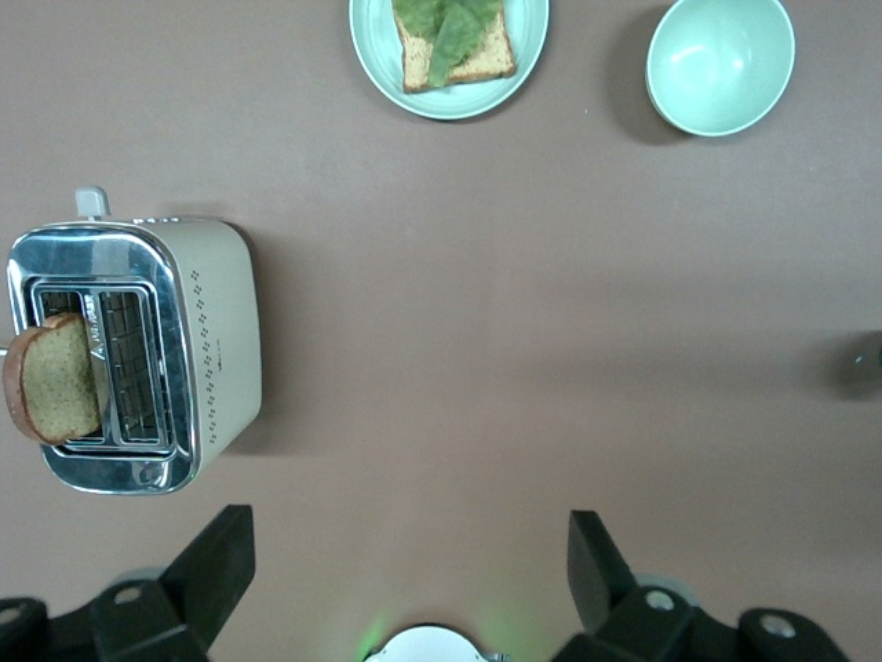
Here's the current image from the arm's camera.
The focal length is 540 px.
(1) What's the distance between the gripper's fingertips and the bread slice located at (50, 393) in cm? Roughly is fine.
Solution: 42
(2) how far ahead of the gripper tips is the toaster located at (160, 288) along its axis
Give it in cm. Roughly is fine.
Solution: 29
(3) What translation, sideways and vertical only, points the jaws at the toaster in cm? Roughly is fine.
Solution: left by 23, then up by 8
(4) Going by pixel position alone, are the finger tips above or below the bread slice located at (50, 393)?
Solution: below
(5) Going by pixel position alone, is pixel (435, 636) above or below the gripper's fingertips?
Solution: below
